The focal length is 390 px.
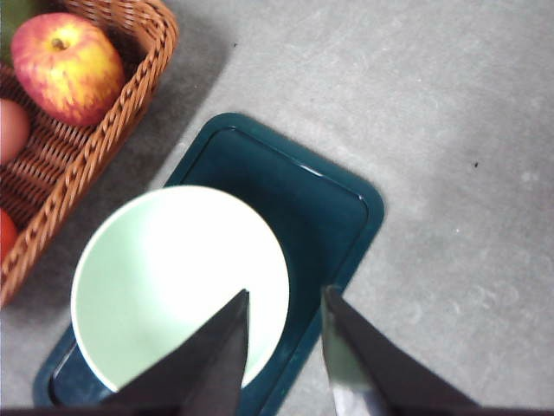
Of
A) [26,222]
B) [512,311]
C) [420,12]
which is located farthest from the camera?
[420,12]

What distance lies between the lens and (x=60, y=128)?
321mm

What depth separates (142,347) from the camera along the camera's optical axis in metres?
0.27

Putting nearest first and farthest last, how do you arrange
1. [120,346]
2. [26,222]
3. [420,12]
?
1. [120,346]
2. [26,222]
3. [420,12]

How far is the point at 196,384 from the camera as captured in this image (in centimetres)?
7.3

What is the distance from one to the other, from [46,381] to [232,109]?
251mm

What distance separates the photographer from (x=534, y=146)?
1.006ft

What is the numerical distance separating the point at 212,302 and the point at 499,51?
30.7 centimetres

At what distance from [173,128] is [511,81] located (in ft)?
0.91

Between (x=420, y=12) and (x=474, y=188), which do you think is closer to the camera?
(x=474, y=188)

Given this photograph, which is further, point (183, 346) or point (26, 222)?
point (26, 222)

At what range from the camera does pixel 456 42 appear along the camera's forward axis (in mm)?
326

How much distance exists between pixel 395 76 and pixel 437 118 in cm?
4.9

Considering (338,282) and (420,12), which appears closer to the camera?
(338,282)

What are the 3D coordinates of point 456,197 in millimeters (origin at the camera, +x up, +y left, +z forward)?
(8, -132, 303)

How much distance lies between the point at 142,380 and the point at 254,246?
8.30 inches

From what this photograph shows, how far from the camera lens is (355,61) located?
12.91 inches

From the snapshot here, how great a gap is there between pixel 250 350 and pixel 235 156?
149 mm

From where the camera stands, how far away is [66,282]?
30.8 cm

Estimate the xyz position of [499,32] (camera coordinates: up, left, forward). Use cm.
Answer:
(14.5, -17.9, 32.6)

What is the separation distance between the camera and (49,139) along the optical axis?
1.048 ft

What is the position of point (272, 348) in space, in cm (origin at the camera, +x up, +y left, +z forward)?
(-8.4, 0.7, 23.2)

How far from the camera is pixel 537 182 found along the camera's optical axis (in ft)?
0.99
